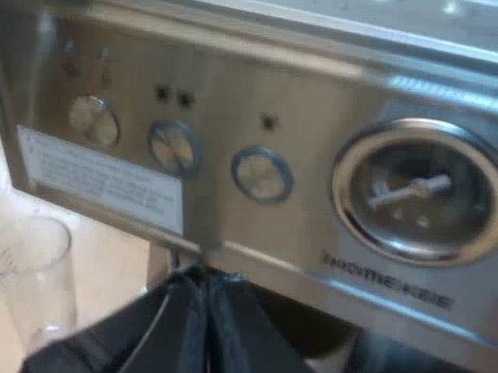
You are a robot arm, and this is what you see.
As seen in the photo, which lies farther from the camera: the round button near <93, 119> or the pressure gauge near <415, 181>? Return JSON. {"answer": "round button"}
